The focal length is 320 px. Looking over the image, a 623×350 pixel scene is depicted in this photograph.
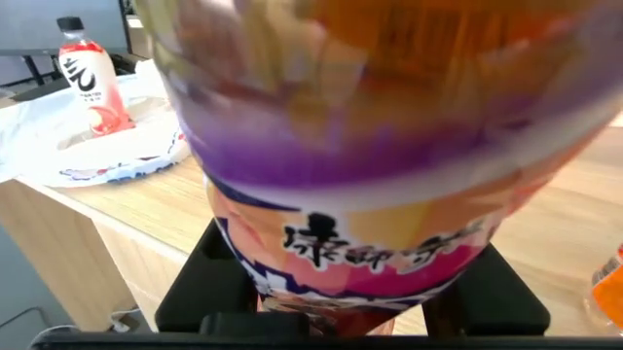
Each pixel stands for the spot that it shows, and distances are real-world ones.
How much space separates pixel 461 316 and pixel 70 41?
22.92 inches

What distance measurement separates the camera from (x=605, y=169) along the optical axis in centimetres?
40.7

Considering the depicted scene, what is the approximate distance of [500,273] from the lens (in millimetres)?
79

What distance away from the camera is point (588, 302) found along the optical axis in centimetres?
23.9

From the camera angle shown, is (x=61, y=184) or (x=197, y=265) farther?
(x=61, y=184)

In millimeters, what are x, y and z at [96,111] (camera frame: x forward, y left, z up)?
(494, 334, 101)

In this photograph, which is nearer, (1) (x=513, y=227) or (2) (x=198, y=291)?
(2) (x=198, y=291)

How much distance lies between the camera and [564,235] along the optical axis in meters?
0.314

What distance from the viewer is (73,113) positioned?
0.558 meters

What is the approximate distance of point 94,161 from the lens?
429mm

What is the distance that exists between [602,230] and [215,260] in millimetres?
391

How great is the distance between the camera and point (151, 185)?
1.455 ft

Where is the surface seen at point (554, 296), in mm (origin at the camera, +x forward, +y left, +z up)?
(258, -194, -96)

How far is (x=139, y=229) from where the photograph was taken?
14.36 inches

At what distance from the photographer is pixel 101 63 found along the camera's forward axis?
471 mm

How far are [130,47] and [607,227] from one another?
0.957 m

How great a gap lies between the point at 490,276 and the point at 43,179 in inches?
20.79

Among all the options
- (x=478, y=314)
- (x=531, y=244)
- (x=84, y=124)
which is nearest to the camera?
(x=478, y=314)

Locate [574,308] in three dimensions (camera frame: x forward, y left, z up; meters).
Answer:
(0.248, -0.202, -0.102)

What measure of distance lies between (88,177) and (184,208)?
157mm

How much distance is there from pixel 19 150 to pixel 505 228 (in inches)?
25.90

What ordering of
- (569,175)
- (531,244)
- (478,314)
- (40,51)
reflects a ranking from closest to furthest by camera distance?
(478,314) → (531,244) → (569,175) → (40,51)

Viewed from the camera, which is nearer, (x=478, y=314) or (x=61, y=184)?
(x=478, y=314)
